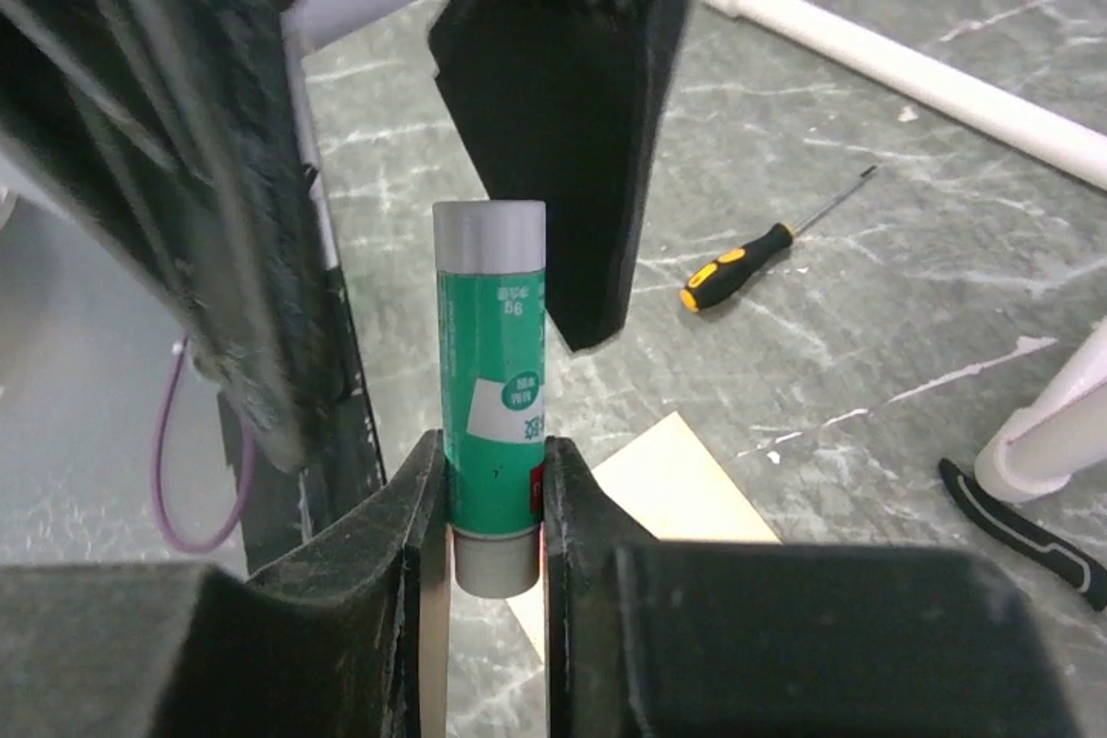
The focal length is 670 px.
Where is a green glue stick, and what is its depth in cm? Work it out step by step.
Location: (486, 231)
Edge pixels: (442, 399), (543, 399)
Apparent size = 543 − 442 = 101 px
True size ≈ 1.8 cm
Depth = focal length × true size / apparent size = 670 × 1.8 / 101 = 11.9 cm
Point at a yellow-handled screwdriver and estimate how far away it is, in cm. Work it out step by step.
Location: (718, 280)
Edge pixels: (683, 304), (863, 183)
Apparent size = √((863 − 683)² + (304 − 183)²) = 217 px
True size ≈ 15.3 cm
Depth = focal length × true size / apparent size = 670 × 15.3 / 217 = 47.2 cm
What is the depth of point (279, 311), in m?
0.079
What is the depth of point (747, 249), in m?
0.441
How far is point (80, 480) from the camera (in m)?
0.557
